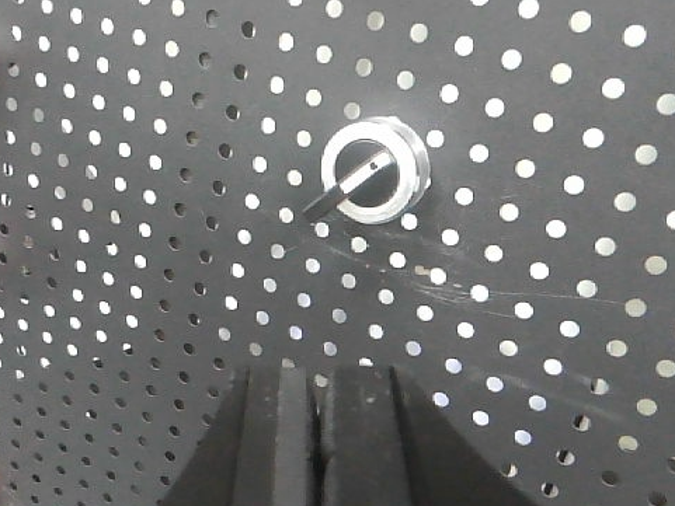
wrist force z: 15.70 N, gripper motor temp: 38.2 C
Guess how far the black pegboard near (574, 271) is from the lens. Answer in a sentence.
I'd say 24.9 cm.
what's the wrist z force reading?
15.70 N
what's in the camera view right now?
A dark perforated panel with a silver-ringed rotary knob mounted on it, and dark gripper fingers at the bottom edge.
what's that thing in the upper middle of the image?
It's a rotary knob with a silver ring and a dark and silver handle.
